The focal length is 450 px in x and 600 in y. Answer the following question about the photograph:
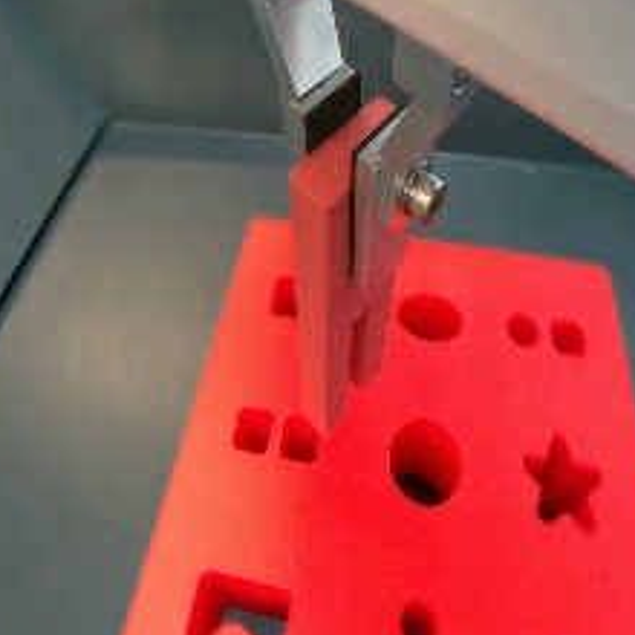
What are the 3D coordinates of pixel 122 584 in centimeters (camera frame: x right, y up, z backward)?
(-10.7, -11.0, -24.5)

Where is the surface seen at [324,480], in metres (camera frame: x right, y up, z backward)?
(0.004, -0.059, -0.217)

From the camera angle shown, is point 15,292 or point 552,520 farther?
point 15,292

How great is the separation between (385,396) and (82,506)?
7.34 inches

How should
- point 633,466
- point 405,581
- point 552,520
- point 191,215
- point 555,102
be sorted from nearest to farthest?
1. point 555,102
2. point 405,581
3. point 633,466
4. point 552,520
5. point 191,215

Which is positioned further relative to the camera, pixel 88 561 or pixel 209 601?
pixel 88 561

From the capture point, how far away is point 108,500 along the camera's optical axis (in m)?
0.268

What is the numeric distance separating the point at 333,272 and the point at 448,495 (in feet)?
0.475

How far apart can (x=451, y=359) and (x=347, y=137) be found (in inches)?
5.75

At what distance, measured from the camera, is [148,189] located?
403mm

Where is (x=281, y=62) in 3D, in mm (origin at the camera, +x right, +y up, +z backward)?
(-9, 51, -121)

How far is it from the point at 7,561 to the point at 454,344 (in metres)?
0.269

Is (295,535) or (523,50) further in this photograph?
(295,535)

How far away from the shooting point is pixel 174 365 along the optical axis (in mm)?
314

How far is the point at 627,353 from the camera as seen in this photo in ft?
1.002

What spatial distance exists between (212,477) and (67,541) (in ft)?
0.348

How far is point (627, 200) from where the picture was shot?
37.8 cm

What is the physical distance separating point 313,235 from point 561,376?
0.178 meters

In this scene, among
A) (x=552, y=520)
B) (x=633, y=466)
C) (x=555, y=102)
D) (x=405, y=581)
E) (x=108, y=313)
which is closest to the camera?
(x=555, y=102)

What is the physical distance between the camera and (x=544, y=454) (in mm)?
219

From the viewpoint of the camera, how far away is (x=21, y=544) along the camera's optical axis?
0.843ft

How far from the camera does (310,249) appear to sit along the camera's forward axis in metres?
0.133

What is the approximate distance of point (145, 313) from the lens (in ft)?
1.102
